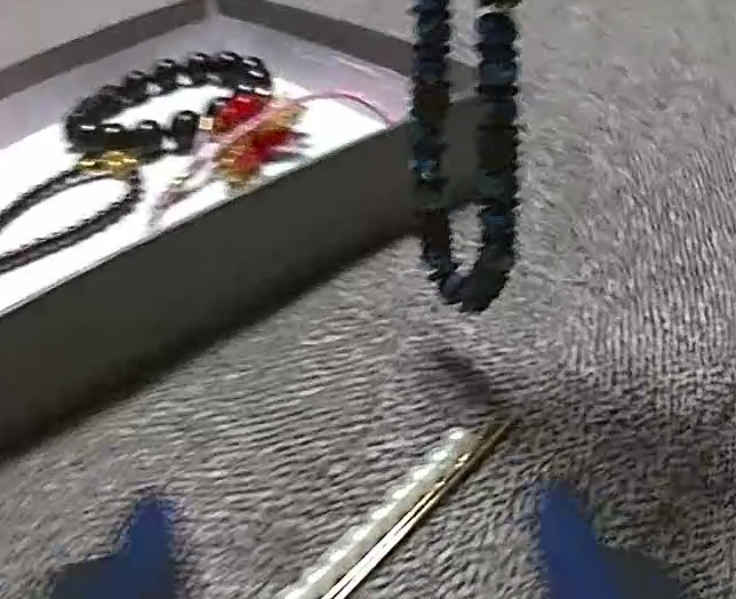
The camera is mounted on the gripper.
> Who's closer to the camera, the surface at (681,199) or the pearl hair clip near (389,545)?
Looks like the pearl hair clip near (389,545).
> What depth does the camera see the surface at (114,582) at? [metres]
0.089 m, roughly.
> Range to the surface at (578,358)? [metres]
I'd estimate 0.157 m.
